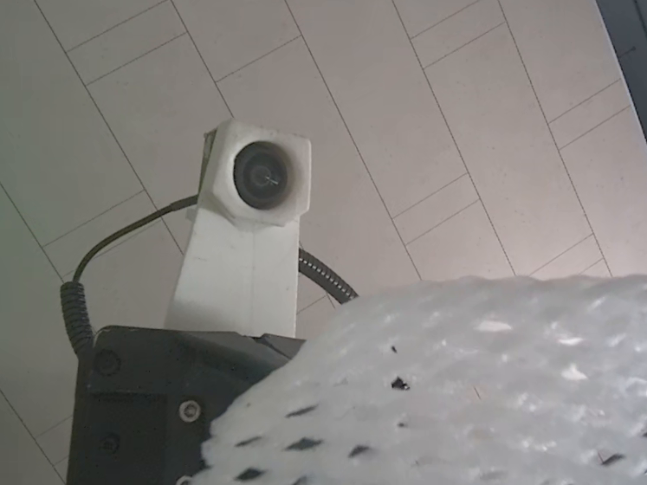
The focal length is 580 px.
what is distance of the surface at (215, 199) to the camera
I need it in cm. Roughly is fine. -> 23 cm.
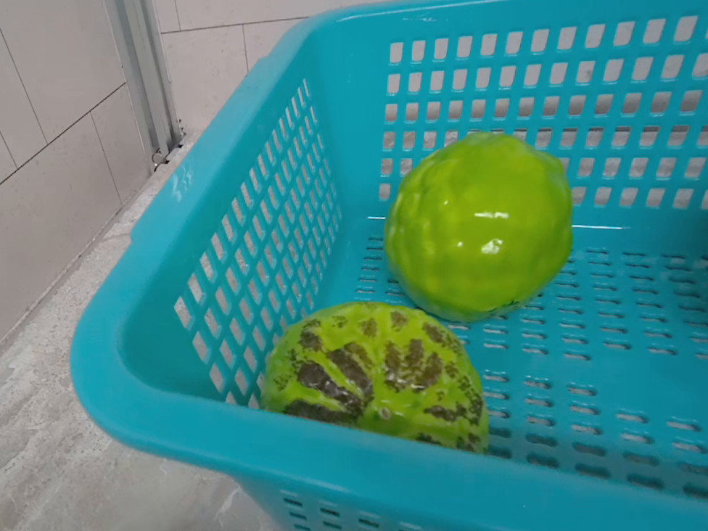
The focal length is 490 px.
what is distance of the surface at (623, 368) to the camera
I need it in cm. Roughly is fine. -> 23 cm.
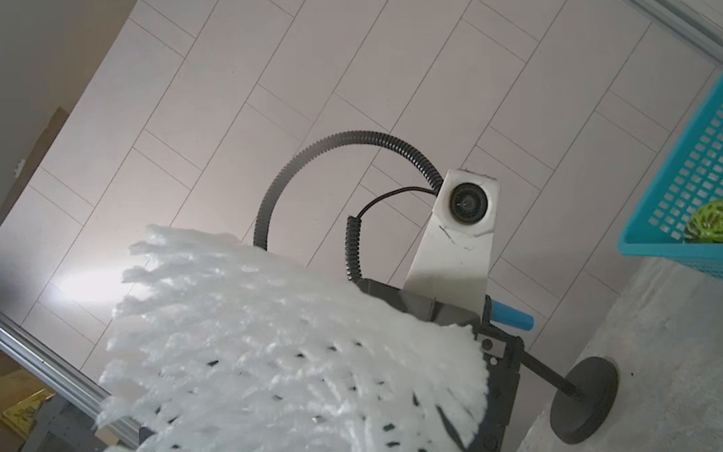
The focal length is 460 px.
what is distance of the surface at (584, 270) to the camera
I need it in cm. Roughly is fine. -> 73 cm.
